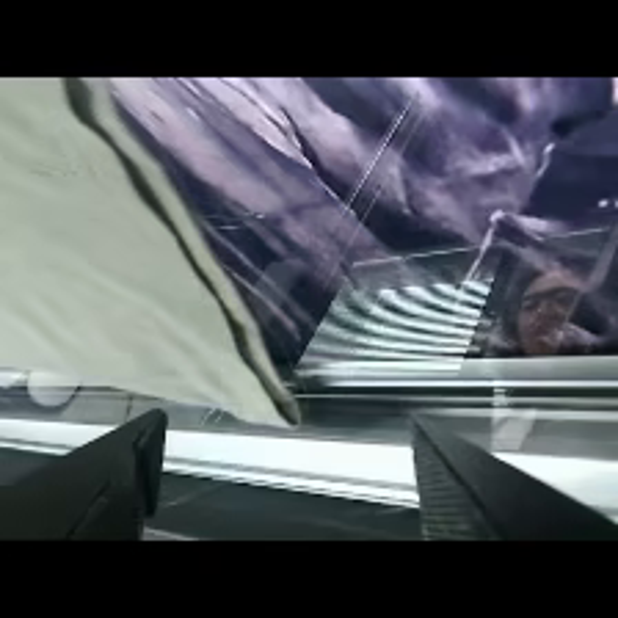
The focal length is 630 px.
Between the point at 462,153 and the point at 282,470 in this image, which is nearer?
the point at 462,153

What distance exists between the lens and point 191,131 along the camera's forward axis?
0.185 meters

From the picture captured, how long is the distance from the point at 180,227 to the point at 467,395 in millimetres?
115

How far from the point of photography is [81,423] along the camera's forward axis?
393mm

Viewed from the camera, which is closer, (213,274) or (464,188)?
(464,188)

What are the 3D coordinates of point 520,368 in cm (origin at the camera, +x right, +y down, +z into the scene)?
(7.8, 0.8, 19.8)

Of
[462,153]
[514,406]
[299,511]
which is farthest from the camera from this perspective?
[299,511]

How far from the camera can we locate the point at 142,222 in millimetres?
226

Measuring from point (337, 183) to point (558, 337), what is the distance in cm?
7.8

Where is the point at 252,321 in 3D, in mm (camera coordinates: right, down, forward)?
(-6, -8, 243)

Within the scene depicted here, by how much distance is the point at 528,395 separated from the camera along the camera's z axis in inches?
8.06

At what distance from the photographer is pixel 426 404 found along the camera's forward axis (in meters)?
0.232

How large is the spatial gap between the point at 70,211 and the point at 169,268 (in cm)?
4.3

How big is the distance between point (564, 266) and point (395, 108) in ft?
0.198

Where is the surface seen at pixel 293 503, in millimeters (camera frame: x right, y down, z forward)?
(12, 79, 312)

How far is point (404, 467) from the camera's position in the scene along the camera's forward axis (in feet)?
0.861

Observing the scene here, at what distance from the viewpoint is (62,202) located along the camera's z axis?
236 mm

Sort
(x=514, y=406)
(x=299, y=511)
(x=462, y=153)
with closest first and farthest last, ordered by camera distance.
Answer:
(x=462, y=153) → (x=514, y=406) → (x=299, y=511)

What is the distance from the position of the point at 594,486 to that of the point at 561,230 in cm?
10.2

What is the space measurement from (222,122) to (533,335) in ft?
0.359

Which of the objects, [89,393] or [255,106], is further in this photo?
[89,393]

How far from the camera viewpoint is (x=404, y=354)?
0.218m

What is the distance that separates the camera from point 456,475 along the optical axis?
0.430ft
